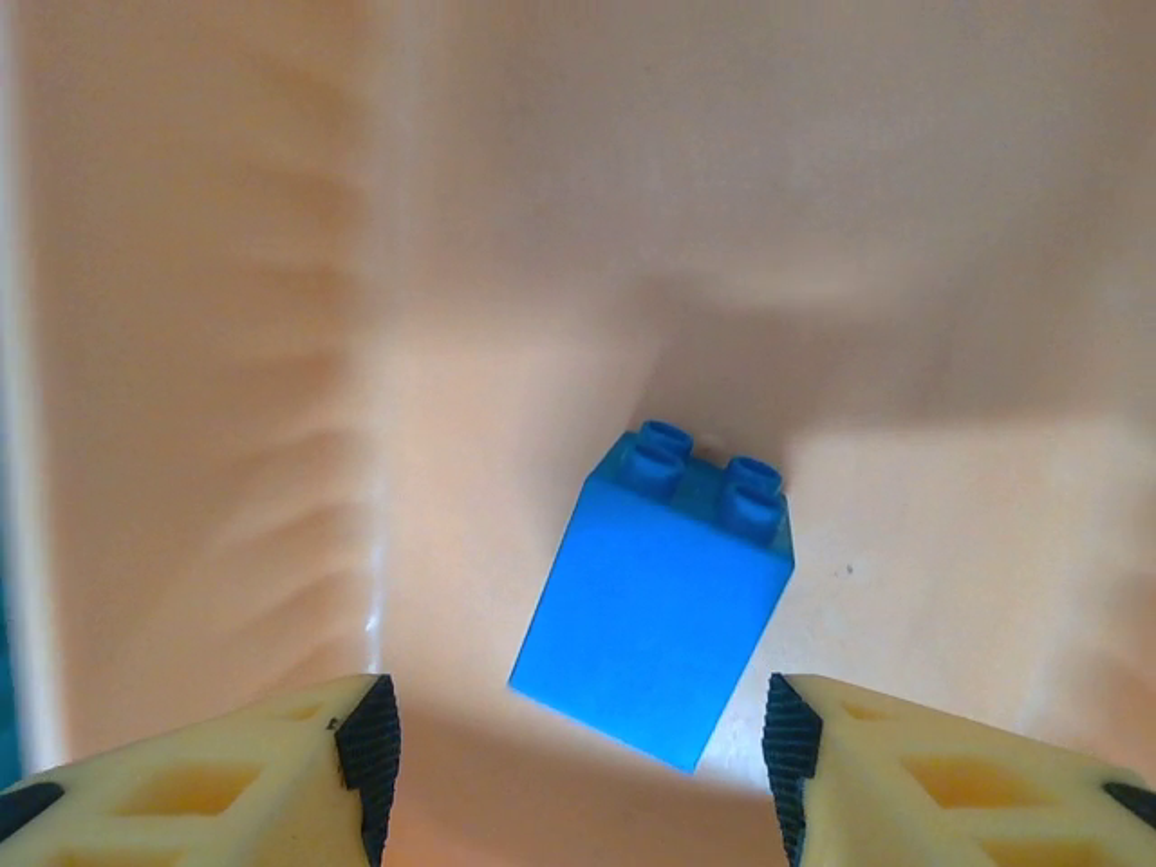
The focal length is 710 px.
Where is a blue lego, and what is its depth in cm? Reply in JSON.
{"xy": [672, 569], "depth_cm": 10.2}
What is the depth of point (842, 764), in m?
0.069
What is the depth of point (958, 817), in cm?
5.8
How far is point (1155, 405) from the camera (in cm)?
10.9
